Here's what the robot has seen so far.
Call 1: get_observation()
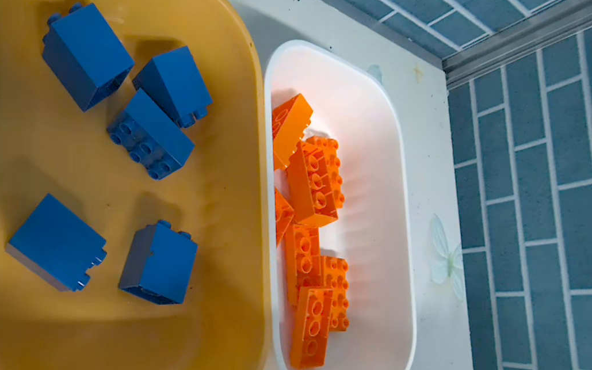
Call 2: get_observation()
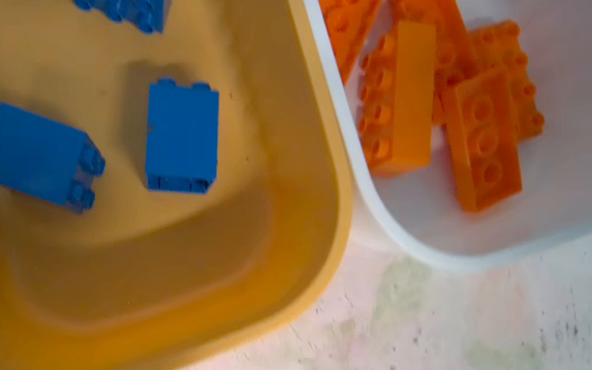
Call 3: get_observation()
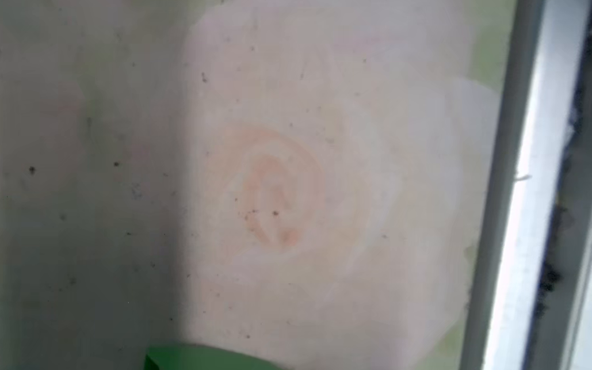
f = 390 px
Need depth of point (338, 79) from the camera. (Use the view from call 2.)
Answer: approx. 0.158 m
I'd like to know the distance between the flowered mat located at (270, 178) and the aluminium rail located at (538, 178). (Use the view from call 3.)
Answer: approx. 0.059 m
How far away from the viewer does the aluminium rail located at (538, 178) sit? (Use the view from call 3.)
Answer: approx. 0.101 m
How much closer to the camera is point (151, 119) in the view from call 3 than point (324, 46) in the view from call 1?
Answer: 0.352 m
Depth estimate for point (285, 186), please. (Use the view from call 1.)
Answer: approx. 0.351 m
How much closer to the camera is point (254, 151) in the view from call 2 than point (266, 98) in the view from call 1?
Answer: 0.053 m
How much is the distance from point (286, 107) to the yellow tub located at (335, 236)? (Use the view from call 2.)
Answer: approx. 0.059 m
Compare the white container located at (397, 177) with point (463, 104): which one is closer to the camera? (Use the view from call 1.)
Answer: the white container located at (397, 177)
